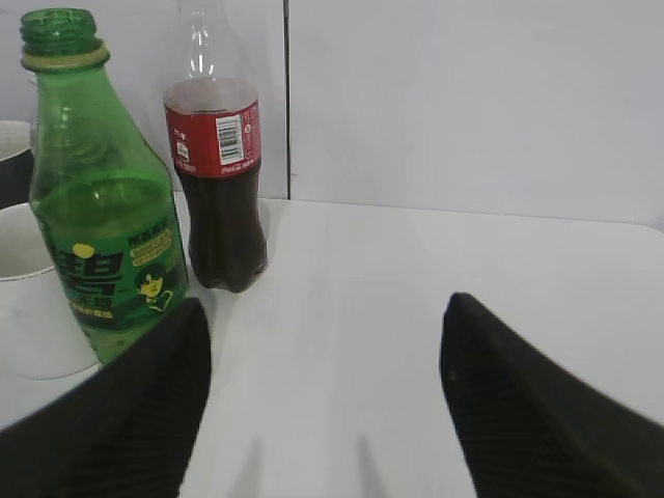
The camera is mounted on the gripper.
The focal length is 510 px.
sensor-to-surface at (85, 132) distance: 21.0 cm
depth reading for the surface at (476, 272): 42.5 cm
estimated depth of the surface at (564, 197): 48.7 cm
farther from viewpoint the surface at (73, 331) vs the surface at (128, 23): the surface at (128, 23)
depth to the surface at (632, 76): 41.8 cm
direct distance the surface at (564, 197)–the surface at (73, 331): 42.7 cm
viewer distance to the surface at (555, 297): 40.1 cm
